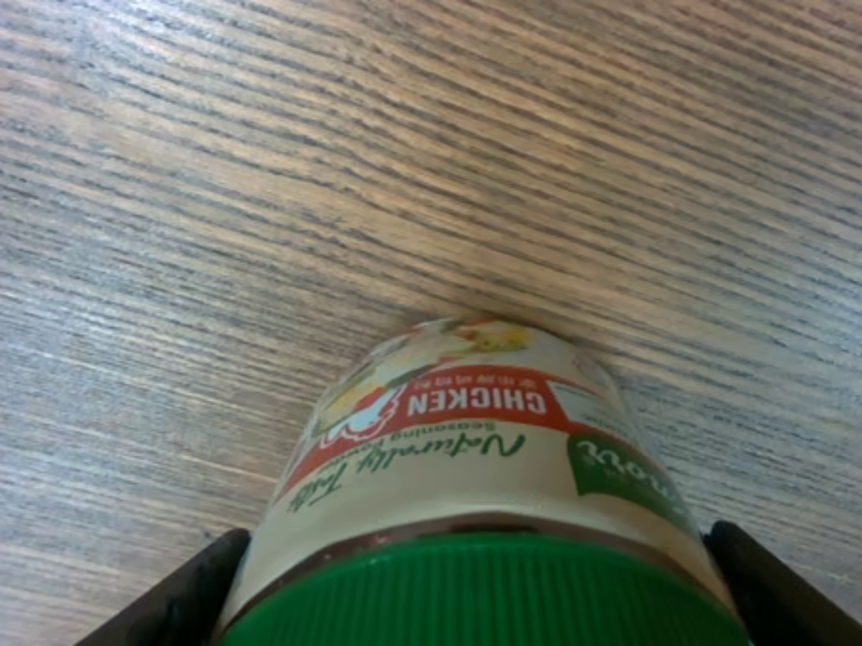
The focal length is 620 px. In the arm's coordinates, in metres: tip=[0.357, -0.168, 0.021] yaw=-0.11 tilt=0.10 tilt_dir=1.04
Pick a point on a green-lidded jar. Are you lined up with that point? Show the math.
Green-lidded jar: pixel (477, 551)
Where the gripper would land: (474, 440)
Error right in the image ≈ -0.001 m
Error up in the image ≈ 0.024 m (measured in the arm's xy plane; from this camera angle, the point appears below the landing spot)
Image right, in the arm's axes = (cos(yaw), sin(yaw)) = (cos(-0.11), sin(-0.11)) = (0.994, -0.110)
Image up, in the arm's axes = (-sin(yaw), cos(yaw)) = (0.110, 0.994)
Move = error right * image right + error up * image up = -0.001 * (0.994, -0.110) + 0.024 * (0.110, 0.994) = (0.002, 0.024) m
Goal = tip + move = (0.357, -0.168) + (0.002, 0.024) = (0.359, -0.144) m
Distance to move = sqrt(0.002^2 + 0.024^2) = 0.024 m
Lined up (within 0.02 m)? 0.024 >= 0.02, so no
